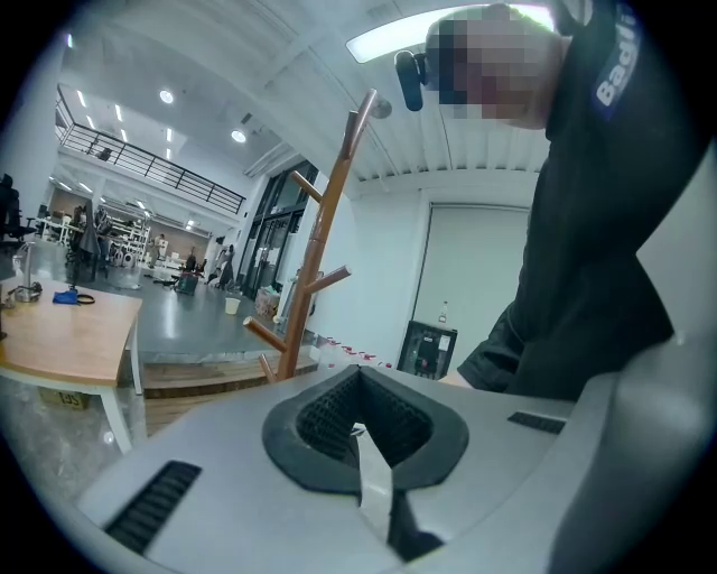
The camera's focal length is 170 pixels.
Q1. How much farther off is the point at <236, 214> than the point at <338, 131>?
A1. 365 cm more distance.

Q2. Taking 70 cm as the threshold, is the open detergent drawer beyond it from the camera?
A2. This photo doesn't show any open detergent drawer.

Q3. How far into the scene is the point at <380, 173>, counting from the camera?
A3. Depth: 215 cm.

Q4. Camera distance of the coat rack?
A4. That's 29 cm.

